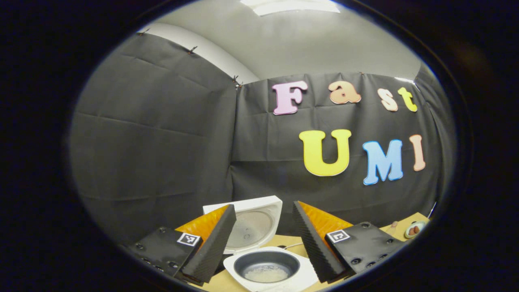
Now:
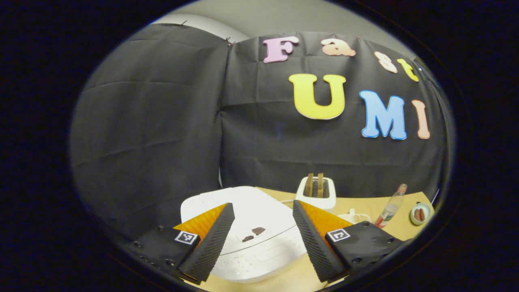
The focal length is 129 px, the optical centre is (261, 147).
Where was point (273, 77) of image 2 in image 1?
[283, 133]
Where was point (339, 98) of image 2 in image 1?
[345, 154]
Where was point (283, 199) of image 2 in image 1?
[293, 243]
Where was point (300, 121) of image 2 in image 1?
[308, 177]
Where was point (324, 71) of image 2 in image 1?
[332, 124]
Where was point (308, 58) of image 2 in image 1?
[317, 110]
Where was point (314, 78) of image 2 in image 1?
[323, 134]
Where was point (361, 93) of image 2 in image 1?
[364, 145]
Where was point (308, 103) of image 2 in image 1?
[316, 162]
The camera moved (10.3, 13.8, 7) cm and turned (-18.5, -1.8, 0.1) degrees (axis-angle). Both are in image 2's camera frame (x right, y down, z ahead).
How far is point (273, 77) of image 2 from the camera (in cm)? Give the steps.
Same point in image 1: (283, 133)
Lens distortion: too large to triangulate
Estimated depth ≈ 74.2 cm
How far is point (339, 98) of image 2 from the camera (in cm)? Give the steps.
Same point in image 1: (345, 154)
Lens distortion: too large to triangulate
Estimated depth ≈ 57.7 cm
